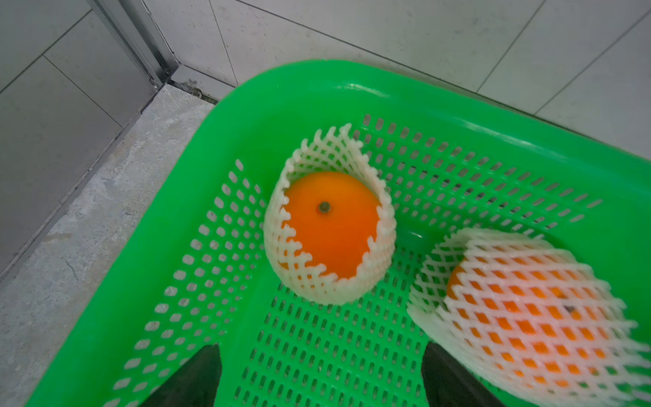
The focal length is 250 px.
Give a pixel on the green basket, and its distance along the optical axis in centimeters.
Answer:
(322,81), 12.9 centimeters

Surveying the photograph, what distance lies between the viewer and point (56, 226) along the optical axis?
19.8 centimetres

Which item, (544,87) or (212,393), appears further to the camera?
(544,87)

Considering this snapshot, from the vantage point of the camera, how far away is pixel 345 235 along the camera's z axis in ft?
0.419

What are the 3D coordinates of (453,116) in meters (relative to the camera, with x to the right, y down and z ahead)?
(0.063, -0.040, 0.124)

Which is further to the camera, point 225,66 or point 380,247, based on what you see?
point 225,66

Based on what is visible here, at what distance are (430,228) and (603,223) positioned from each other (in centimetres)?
8.8

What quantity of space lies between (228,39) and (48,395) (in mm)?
237

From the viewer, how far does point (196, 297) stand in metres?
0.124

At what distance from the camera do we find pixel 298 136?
0.140m

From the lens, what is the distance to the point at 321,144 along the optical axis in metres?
0.132

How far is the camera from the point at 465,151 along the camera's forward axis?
0.132 m

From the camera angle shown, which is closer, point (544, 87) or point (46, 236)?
point (544, 87)

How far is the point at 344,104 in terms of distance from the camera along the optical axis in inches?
5.23

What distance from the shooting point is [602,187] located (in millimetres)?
119

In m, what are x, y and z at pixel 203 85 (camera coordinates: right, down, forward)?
(-0.130, -0.116, 0.263)

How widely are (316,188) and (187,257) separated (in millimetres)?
73

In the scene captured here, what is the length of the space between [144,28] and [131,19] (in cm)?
1.3
